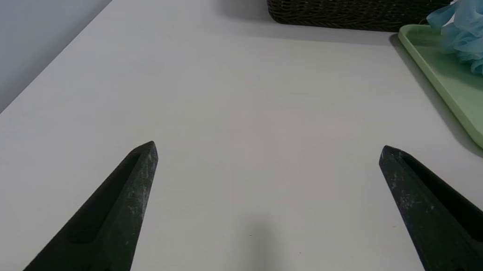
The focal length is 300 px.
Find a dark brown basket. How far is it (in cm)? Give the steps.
Pixel: (360, 10)
Opposite edges: (269, 11), (432, 11)
Span in pixels = 432 − 269 = 163 px
True span ≈ 22.1 cm
Depth = focal length × true span / span in pixels = 300 × 22.1 / 163 = 40.7 cm
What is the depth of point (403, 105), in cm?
30.8
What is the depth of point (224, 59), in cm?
35.6
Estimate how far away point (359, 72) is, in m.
0.352
